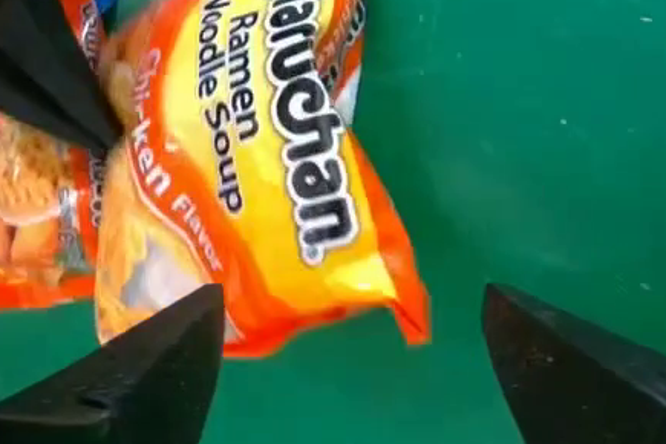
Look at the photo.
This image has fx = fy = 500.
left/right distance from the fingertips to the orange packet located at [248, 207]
Left 2.8 centimeters.

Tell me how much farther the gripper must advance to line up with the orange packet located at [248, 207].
2.0 centimeters.

